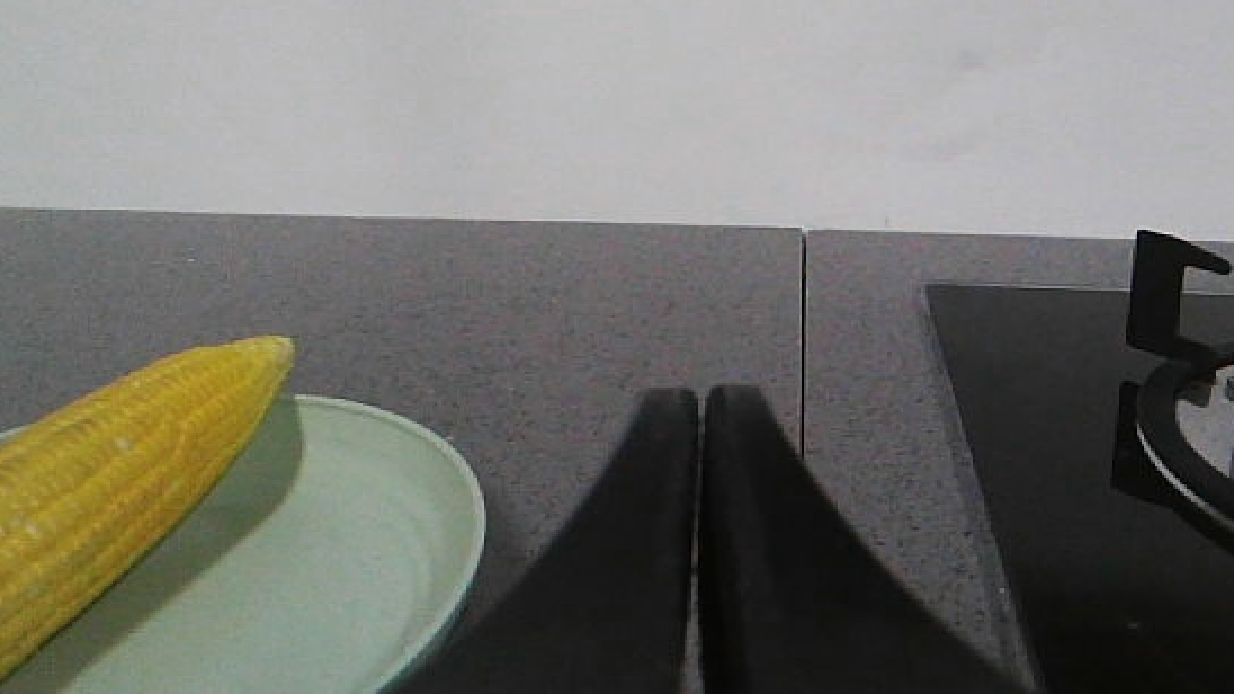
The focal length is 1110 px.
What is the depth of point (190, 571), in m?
0.313
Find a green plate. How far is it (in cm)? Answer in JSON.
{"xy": [316, 575], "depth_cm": 30.9}
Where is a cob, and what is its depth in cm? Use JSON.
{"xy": [102, 474], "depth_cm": 30.0}
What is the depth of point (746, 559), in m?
0.083
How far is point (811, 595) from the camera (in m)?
0.078
